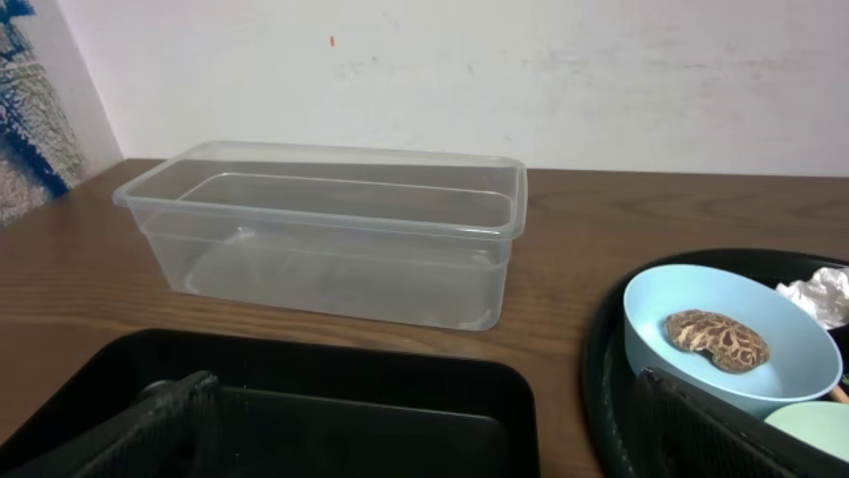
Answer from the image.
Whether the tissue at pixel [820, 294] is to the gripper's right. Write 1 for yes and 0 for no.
1
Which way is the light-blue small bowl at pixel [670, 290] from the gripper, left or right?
right
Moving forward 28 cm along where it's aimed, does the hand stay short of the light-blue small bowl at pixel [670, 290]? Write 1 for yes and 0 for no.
0
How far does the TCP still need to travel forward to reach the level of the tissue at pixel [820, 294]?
20 cm
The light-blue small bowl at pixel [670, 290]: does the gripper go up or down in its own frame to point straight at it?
down
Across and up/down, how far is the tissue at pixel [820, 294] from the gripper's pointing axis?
right by 30 cm, then down by 11 cm
